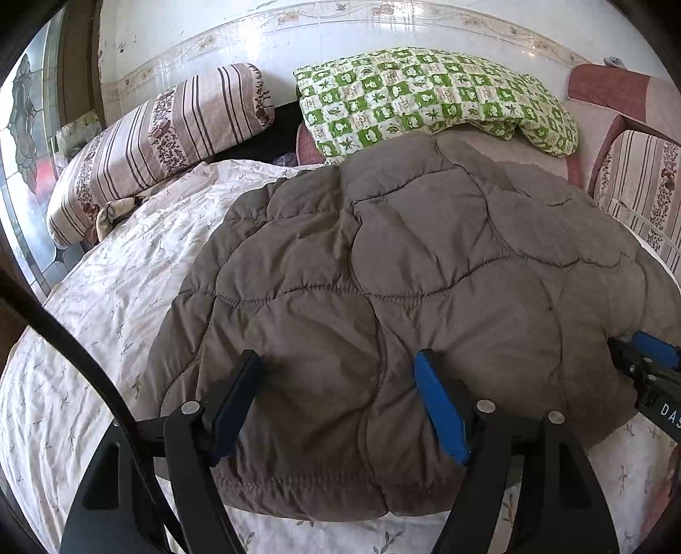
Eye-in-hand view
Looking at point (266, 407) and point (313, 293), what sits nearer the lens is point (266, 407).
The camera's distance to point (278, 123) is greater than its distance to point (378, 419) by 49 cm.
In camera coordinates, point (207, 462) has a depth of 5 cm.
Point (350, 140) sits 47 cm from the camera.
